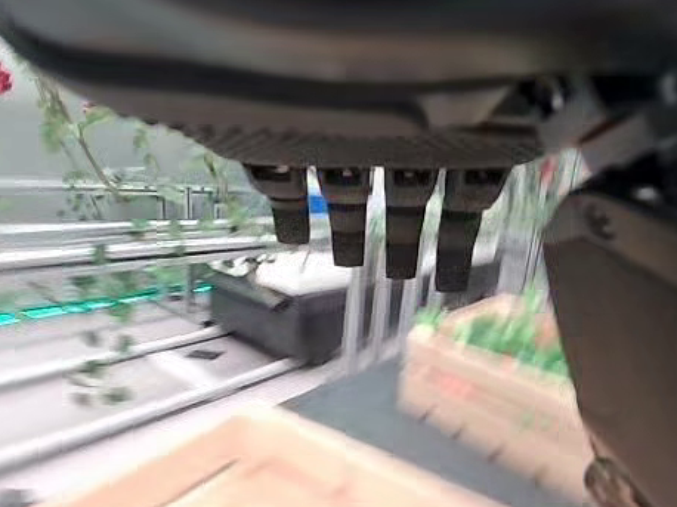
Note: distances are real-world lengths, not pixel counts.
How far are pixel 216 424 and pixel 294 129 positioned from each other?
40.2 centimetres

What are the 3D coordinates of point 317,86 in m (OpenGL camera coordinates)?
(-0.003, 0.020, -0.058)

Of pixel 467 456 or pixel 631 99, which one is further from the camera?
pixel 467 456

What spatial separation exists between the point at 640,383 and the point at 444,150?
5.2 centimetres

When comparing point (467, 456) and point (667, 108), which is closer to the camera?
point (667, 108)

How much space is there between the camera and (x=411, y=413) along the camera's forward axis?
27.93 inches

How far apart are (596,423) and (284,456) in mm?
434

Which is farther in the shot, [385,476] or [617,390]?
[385,476]

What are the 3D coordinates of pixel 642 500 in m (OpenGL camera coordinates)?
(0.064, -0.052, -0.085)

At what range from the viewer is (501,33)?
4.8 centimetres

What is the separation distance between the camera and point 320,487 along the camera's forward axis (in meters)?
0.45

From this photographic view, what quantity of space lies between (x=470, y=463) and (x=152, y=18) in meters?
0.64

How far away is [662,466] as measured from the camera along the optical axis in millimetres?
75

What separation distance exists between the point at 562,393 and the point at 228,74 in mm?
612

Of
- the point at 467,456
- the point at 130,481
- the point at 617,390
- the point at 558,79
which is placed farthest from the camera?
the point at 467,456

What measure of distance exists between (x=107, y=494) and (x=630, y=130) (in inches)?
15.36

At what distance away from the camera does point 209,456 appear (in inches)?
15.90

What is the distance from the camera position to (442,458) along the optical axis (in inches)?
22.93

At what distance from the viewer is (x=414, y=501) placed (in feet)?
1.26

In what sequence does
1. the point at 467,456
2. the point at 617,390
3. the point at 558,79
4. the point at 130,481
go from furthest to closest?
the point at 467,456 > the point at 130,481 > the point at 617,390 > the point at 558,79

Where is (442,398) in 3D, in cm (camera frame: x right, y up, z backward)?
(16.4, -22.9, -67.9)

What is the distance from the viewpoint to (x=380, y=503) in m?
0.41

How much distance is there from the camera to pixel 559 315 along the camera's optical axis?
0.09 metres
